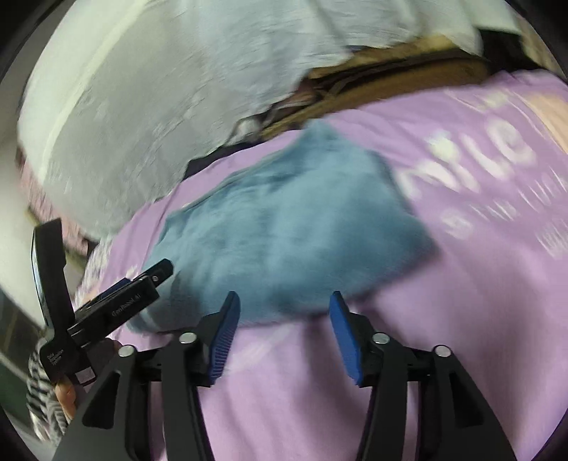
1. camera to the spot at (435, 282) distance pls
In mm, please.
114
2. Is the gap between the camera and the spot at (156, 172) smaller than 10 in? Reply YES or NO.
NO
